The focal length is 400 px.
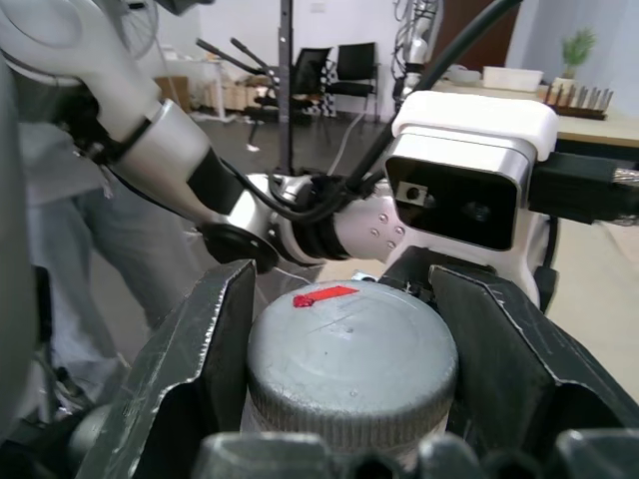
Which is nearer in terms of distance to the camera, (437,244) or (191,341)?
(191,341)

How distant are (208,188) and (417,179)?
0.206 meters

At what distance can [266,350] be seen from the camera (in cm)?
8.0

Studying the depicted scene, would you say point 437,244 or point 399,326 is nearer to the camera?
point 399,326

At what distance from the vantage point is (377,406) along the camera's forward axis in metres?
0.069

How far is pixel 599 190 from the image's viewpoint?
0.353 ft

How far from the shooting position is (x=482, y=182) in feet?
0.367

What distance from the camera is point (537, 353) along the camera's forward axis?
61 mm

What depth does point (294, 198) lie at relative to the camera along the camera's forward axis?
300mm

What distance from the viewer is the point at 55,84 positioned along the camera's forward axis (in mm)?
227

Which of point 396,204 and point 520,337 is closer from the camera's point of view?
point 520,337

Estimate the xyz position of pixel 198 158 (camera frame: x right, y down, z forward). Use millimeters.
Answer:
(-84, -58, 287)

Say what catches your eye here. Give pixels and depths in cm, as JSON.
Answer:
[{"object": "lid", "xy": [350, 364], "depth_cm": 7.7}]

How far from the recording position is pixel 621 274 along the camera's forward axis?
1.768ft

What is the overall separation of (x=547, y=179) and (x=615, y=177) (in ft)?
0.053

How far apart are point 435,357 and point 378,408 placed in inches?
0.73

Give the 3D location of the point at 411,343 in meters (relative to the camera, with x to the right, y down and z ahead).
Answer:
(0.020, 0.022, 0.083)
